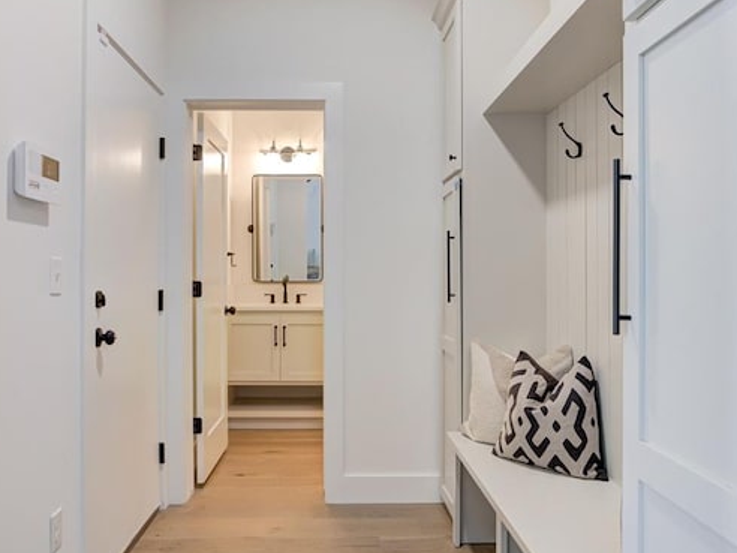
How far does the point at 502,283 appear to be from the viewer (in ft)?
8.39

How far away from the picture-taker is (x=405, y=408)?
9.97ft

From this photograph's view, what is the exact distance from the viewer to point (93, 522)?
2.06 metres

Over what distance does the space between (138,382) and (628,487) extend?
6.67ft

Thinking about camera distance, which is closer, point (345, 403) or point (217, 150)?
point (345, 403)

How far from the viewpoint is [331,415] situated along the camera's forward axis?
300 cm

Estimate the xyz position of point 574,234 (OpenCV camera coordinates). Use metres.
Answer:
(0.75, -0.15, 2.30)

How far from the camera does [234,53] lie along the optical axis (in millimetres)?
2996

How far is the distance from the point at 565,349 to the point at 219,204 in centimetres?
226

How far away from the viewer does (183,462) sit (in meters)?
2.94

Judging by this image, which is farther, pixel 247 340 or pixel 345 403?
pixel 247 340

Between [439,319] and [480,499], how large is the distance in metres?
0.87

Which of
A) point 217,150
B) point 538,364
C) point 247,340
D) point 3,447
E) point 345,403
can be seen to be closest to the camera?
point 3,447

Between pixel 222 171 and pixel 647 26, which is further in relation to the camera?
pixel 222 171

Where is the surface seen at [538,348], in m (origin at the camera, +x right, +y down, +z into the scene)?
(0.70, 0.30, 2.56)

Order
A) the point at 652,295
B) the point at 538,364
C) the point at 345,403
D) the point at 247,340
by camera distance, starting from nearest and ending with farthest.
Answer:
the point at 652,295
the point at 538,364
the point at 345,403
the point at 247,340

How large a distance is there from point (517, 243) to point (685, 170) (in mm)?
1612

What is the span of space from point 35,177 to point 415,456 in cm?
215

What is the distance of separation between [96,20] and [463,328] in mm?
1787

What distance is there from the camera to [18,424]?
1.56m

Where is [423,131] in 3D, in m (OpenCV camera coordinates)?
(0.27, -0.72, 3.05)

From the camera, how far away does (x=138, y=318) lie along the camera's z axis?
8.40ft

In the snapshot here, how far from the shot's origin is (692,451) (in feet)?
3.07
